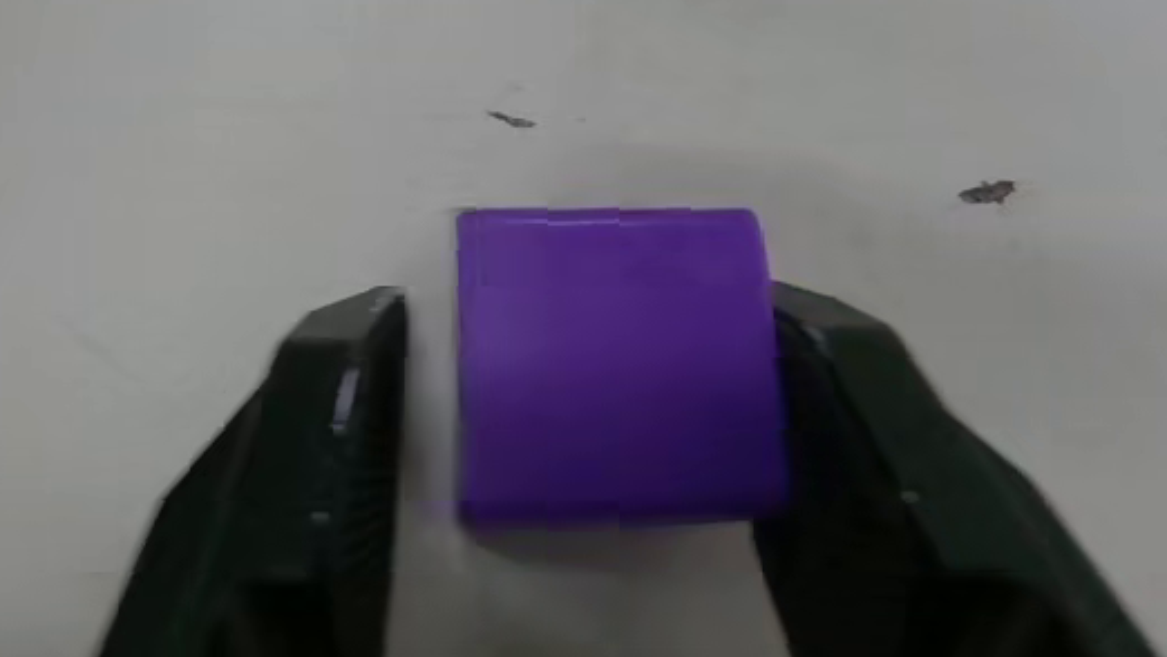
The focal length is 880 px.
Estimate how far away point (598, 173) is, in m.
0.110
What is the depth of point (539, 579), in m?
0.090
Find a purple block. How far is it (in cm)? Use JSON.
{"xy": [613, 365], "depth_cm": 8.1}
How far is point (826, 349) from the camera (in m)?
0.075
